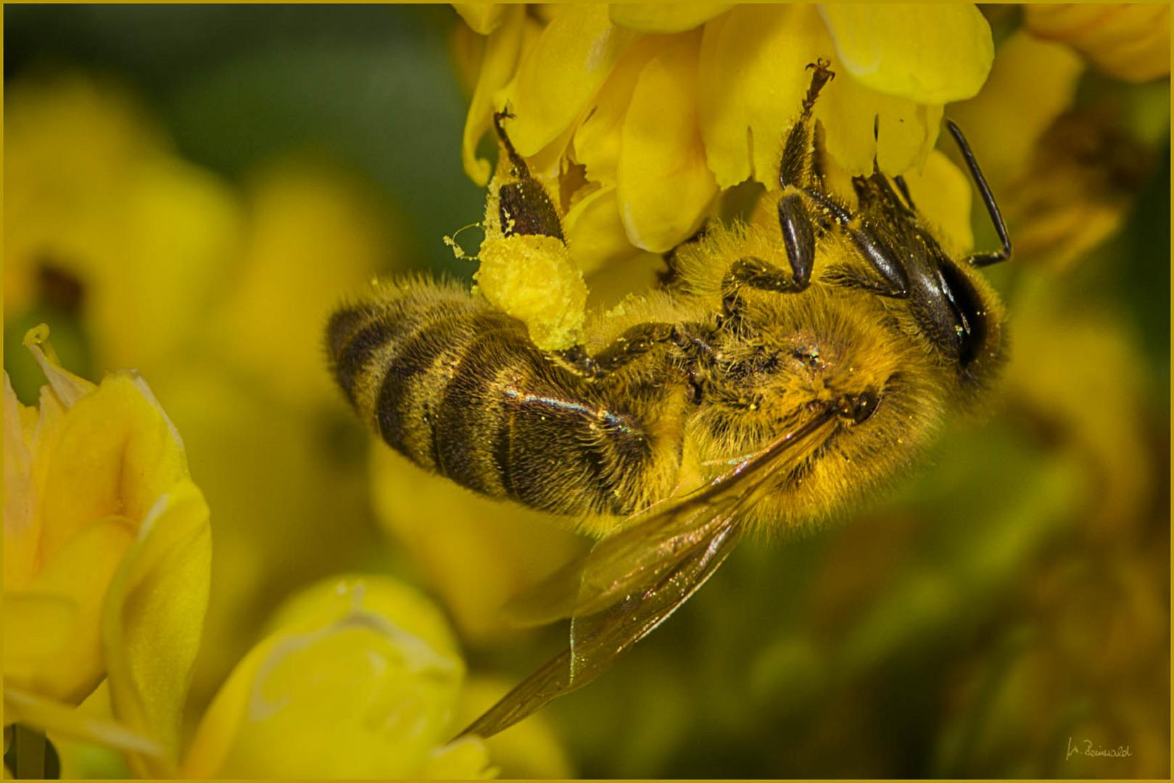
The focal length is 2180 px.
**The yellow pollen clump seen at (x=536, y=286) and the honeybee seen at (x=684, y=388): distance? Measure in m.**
0.003 metres

